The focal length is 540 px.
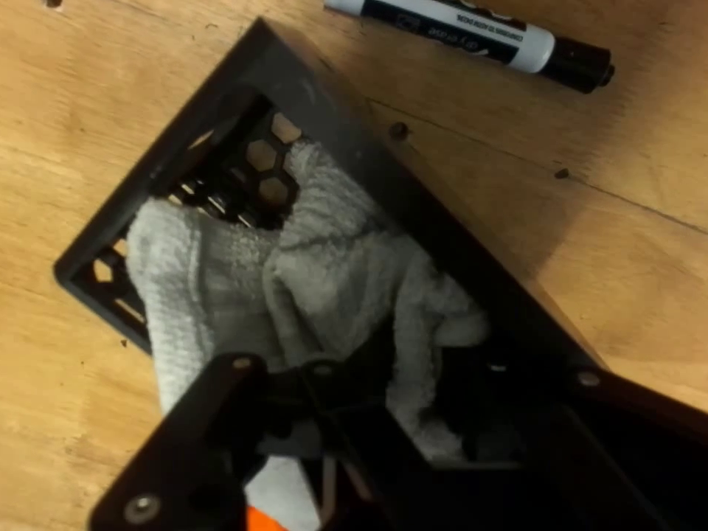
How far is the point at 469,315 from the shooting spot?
152 mm

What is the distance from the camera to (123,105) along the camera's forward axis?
0.780 feet

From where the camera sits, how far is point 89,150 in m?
0.24

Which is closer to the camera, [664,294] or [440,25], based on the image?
[440,25]

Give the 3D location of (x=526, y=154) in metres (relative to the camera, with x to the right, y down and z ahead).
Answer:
(0.077, -0.050, 0.251)

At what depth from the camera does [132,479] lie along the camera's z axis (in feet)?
0.29

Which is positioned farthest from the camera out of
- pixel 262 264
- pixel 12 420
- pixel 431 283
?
pixel 12 420

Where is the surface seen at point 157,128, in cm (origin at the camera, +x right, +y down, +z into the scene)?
(-9.0, -6.3, 24.2)

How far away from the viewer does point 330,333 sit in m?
0.16

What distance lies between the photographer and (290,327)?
0.543 feet

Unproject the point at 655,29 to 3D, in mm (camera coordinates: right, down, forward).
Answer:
(123, -97, 233)

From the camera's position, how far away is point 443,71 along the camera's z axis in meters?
0.24

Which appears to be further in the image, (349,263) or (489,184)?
(489,184)

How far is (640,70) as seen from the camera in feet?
0.78

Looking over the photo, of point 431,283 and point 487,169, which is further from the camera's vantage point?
point 487,169

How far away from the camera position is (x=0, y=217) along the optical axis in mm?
256

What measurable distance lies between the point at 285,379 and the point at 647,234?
0.22 meters

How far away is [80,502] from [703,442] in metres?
0.34

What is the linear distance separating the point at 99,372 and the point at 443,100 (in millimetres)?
227

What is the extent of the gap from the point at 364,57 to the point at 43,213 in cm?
17.0

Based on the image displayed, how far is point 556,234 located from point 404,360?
0.15 meters

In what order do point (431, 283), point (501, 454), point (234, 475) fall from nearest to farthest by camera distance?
point (234, 475)
point (501, 454)
point (431, 283)

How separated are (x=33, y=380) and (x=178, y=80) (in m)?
0.19
